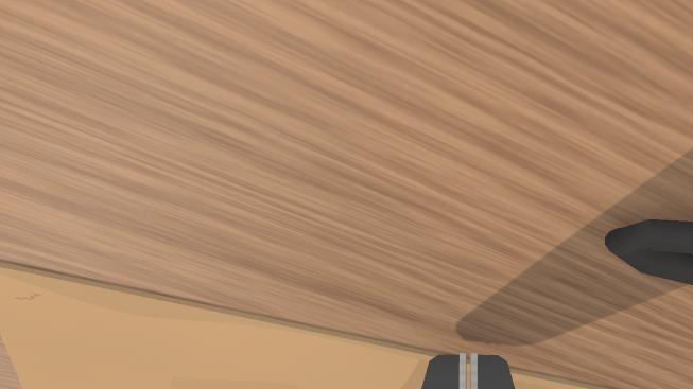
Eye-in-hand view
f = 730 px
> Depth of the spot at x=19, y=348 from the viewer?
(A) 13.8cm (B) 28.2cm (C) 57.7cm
A
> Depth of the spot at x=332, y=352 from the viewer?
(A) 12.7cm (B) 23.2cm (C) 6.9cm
A
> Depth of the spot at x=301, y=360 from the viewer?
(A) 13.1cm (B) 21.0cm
A
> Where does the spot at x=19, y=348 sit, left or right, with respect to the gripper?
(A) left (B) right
A
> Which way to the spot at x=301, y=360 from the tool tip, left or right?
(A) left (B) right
A
